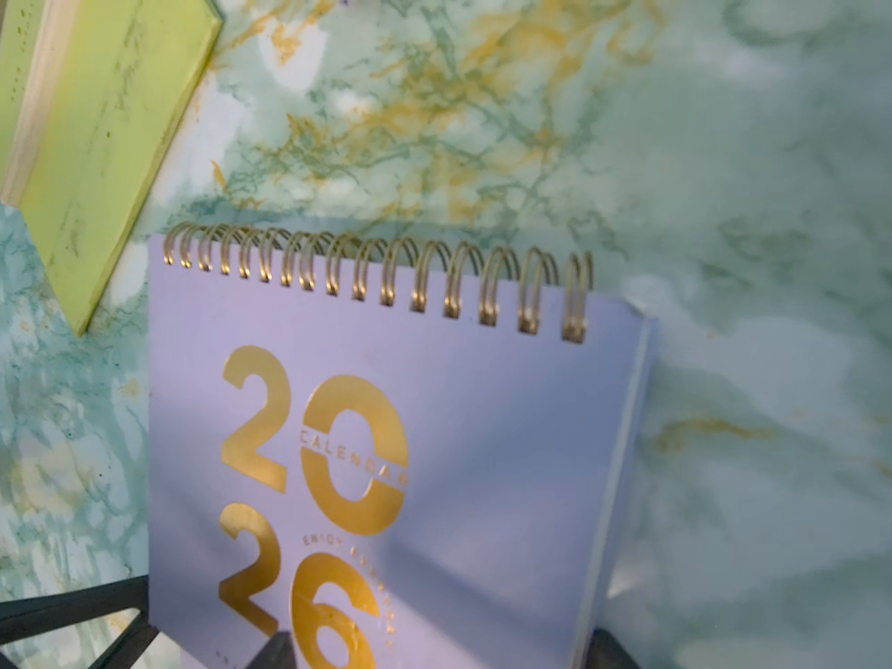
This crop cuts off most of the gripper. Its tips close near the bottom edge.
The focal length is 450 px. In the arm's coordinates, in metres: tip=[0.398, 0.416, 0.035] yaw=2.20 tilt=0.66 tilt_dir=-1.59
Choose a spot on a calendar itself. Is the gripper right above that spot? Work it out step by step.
Calendar itself: pixel (396, 408)
Where the gripper would land: (447, 639)
Gap right in the picture ≈ -0.012 m
Gap up in the picture ≈ 0.047 m
Picture right, in the arm's axes = (cos(yaw), sin(yaw)) = (cos(2.20), sin(2.20)) = (-0.589, 0.808)
Picture up, in the arm's axes = (-sin(yaw), cos(yaw)) = (-0.808, -0.589)
Move = gap right * picture right + gap up * picture up = -0.012 * (-0.589, 0.808) + 0.047 * (-0.808, -0.589) = (-0.031, -0.037) m
Target = tip + move = (0.398, 0.416) + (-0.031, -0.037) = (0.367, 0.379) m
Length of the move = sqrt((-0.031)^2 + (-0.037)^2) = 0.048 m
Lined up (within 0.02 m)? 0.048 >= 0.02, so no
